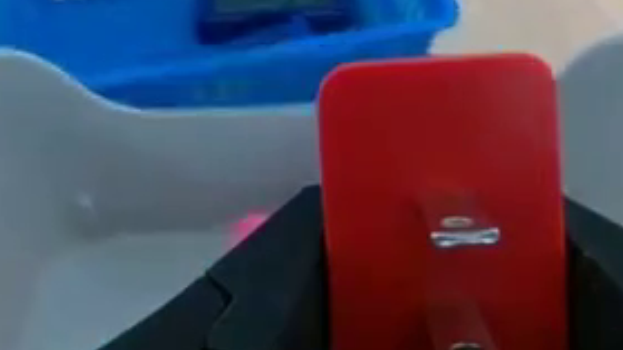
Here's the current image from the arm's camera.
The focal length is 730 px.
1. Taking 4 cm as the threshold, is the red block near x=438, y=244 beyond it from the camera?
Yes.
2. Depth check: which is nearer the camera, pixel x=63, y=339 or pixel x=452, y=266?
That would be pixel x=452, y=266.
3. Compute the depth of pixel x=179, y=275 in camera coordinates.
I'd estimate 22.6 cm.
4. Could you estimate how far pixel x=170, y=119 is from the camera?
Around 20.1 cm.
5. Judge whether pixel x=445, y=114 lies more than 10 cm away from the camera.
No.
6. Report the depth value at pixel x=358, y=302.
It's roughly 8.9 cm from the lens.
